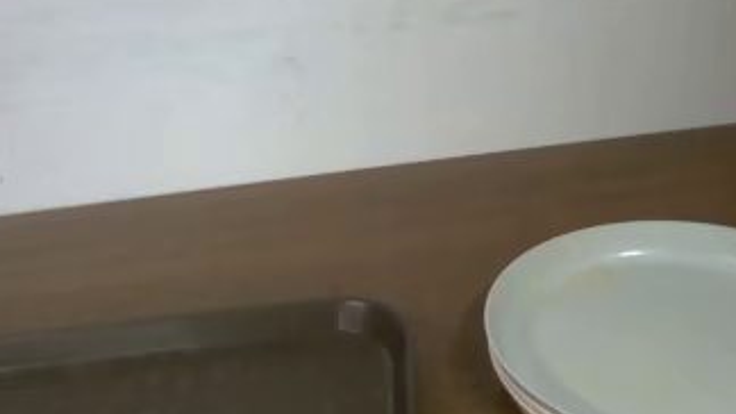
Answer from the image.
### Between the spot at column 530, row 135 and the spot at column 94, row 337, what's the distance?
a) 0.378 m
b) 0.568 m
a

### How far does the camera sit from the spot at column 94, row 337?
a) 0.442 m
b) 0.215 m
a

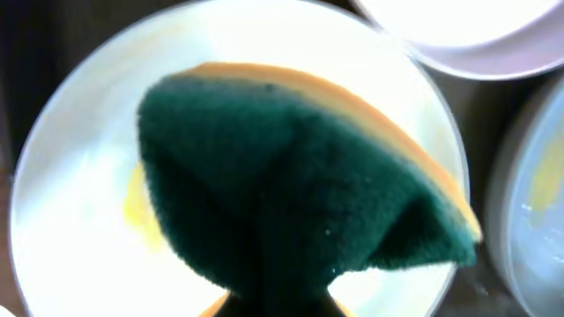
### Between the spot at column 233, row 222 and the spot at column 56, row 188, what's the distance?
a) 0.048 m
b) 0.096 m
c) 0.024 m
b

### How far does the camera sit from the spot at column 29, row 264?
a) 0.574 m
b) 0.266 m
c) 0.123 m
c

